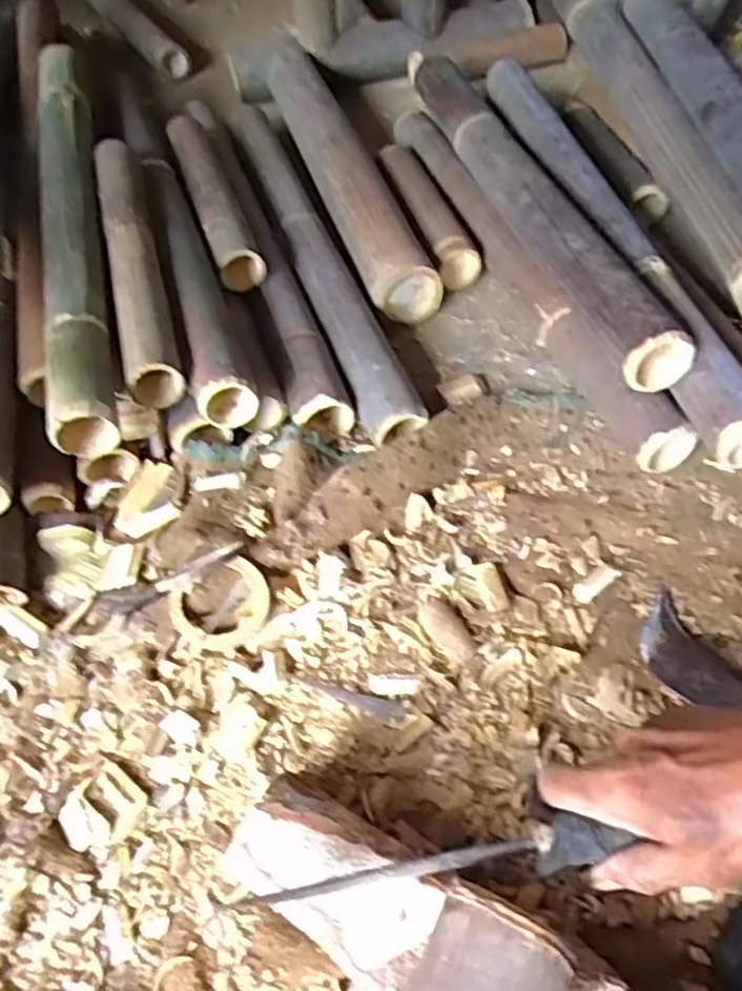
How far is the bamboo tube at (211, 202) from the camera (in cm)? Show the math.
Opposite edges: (174, 116), (251, 290)
Real size ≈ 22.9 cm
Size in pixels = √((251 - 174)² + (290 - 116)²) = 190 px
Focal length ≈ 740 px
Depth = focal length × real size / size in pixels = 740 × 22.9 / 190 = 89.2 cm
